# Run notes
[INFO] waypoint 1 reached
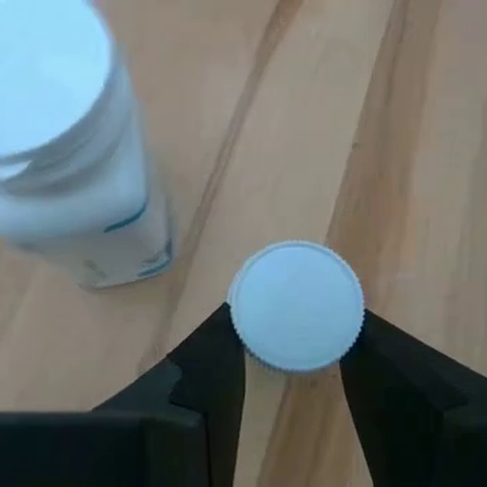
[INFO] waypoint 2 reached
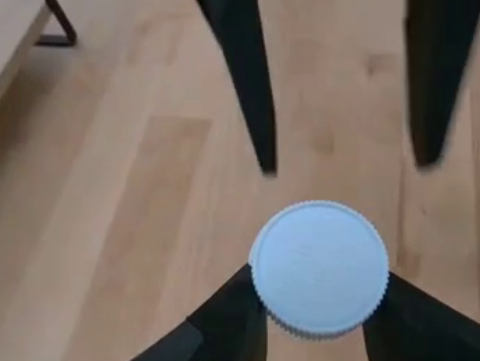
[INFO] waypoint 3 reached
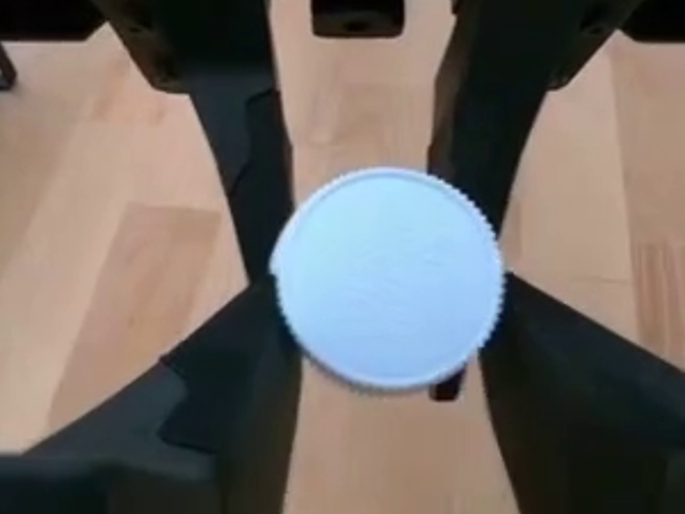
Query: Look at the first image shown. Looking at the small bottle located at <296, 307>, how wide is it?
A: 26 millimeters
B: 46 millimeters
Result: A: 26 millimeters
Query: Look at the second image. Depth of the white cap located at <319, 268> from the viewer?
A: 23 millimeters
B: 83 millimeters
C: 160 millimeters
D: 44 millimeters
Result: B: 83 millimeters
